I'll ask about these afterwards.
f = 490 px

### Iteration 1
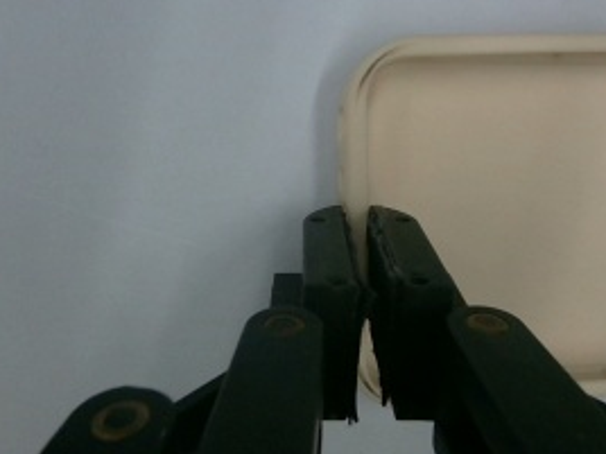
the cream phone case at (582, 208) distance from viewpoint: 12 cm
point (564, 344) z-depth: 11 cm
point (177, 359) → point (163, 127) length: 5 cm

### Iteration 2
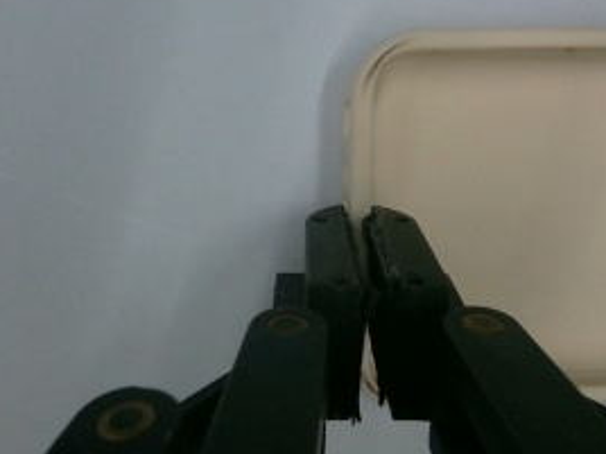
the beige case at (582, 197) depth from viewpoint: 10 cm
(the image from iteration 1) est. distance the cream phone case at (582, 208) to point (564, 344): 3 cm

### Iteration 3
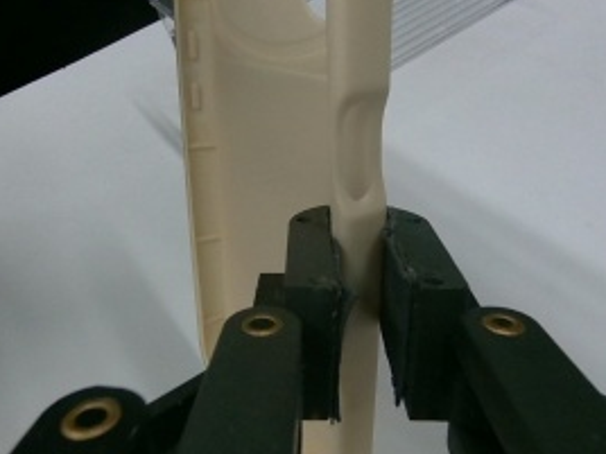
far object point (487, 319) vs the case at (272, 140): The case at (272, 140)
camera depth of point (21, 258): 28 cm
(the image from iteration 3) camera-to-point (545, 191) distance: 23 cm
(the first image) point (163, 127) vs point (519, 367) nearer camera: Point (519, 367)
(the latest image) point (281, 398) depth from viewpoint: 6 cm
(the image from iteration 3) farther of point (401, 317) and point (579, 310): Point (579, 310)
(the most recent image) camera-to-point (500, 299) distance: 20 cm
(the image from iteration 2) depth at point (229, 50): 10 cm
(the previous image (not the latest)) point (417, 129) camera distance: 9 cm
